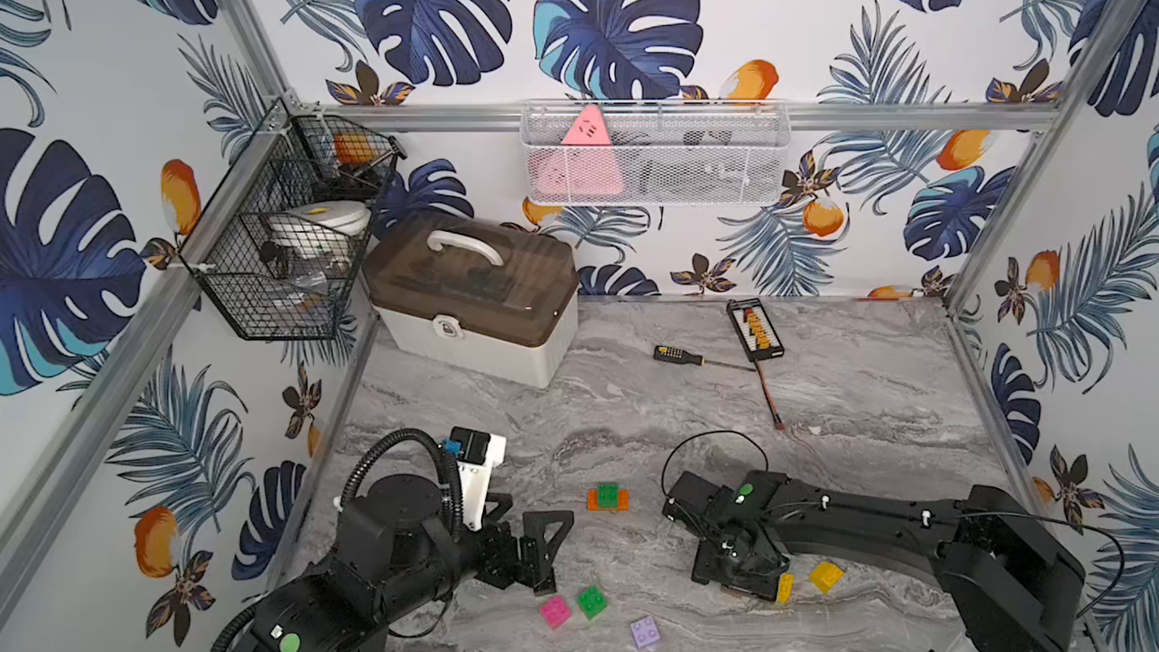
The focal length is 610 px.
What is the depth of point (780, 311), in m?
1.221
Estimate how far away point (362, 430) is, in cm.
104.2
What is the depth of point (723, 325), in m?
1.193
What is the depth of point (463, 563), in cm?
55.0
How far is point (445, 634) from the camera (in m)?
0.834
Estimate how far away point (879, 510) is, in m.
0.538
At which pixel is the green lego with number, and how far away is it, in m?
(593, 601), 0.846 m
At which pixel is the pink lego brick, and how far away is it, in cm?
(555, 610), 83.5 cm
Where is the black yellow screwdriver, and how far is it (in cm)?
(661, 351), 111.9 cm
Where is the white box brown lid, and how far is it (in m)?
(493, 297), 0.942 m
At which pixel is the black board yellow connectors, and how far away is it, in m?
(750, 320), 1.181 m
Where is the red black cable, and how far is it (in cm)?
(777, 420), 105.0 cm
